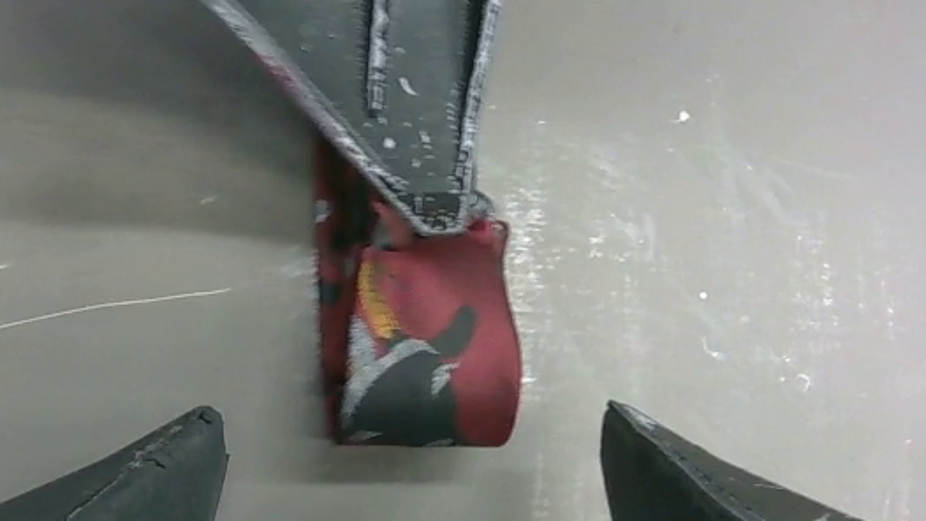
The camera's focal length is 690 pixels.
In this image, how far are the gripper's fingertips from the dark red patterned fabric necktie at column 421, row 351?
0.7 in

